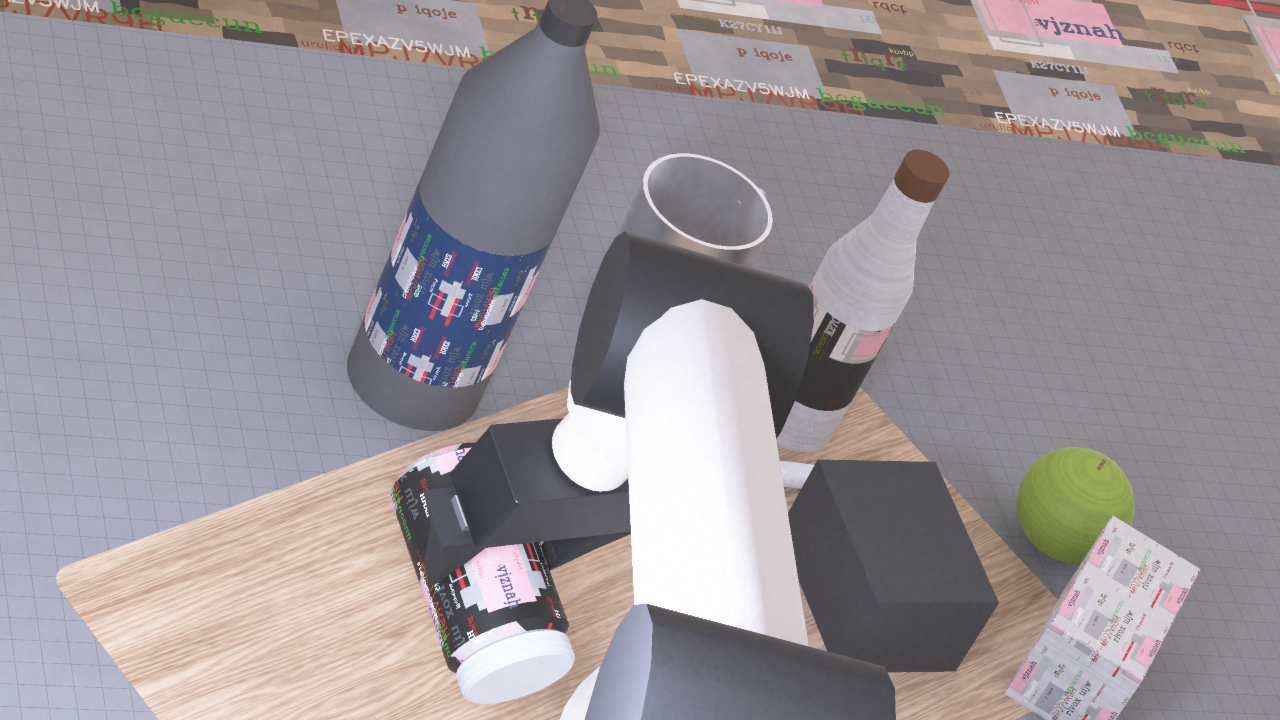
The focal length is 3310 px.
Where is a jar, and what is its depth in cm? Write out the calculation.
Position in the image: (486, 599)
Endpoints: (422, 592), (542, 551)
Size in the image = sqrt((542 - 422)^2 + (592 - 551)^2) = 127 px
Real size ≈ 6.8 cm
Depth = focal length * real size / size in the image = 3310 * 6.8 / 127 = 177.2 cm
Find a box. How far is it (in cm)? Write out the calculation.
Position in the image: (889, 565)
Endpoints: (843, 460), (931, 671)
Size in the image = sqrt((931 - 843)^2 + (671 - 460)^2) = 229 px
Real size ≈ 14.2 cm
Depth = focal length * real size / size in the image = 3310 * 14.2 / 229 = 205.2 cm
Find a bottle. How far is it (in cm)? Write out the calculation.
Position in the image: (861, 300)
Endpoints: (814, 277), (895, 320)
Size in the image = sqrt((895 - 814)^2 + (320 - 277)^2) = 92 px
Real size ≈ 5.8 cm
Depth = focal length * real size / size in the image = 3310 * 5.8 / 92 = 208.7 cm
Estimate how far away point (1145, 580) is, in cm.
209.1
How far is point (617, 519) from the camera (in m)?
1.73
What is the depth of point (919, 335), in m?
2.30
